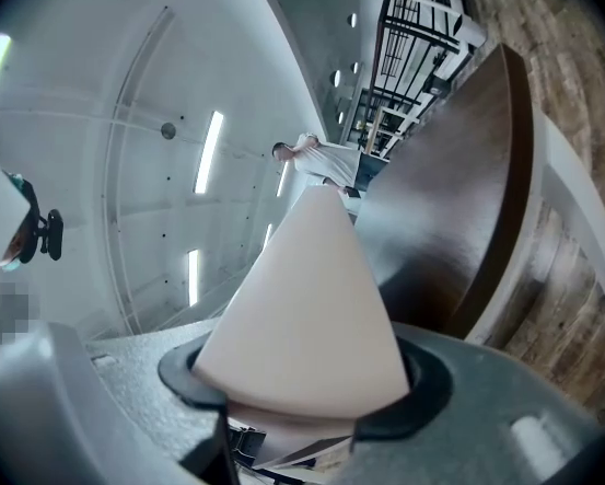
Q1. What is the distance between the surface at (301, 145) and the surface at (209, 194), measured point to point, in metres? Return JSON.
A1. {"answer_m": 2.77}

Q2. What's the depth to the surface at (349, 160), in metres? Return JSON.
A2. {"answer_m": 1.62}

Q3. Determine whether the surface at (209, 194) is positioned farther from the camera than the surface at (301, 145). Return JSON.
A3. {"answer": true}

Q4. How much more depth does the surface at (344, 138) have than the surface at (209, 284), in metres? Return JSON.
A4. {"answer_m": 1.67}

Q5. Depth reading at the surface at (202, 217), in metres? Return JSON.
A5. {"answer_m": 3.55}

